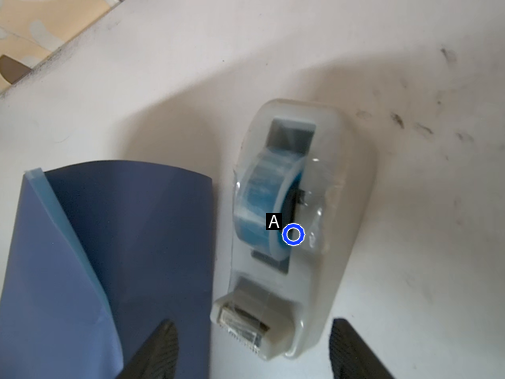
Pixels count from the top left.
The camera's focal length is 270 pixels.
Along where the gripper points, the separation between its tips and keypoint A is 1.4 in.
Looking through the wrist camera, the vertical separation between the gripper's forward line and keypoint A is 0.5 in up.
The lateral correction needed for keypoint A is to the right.
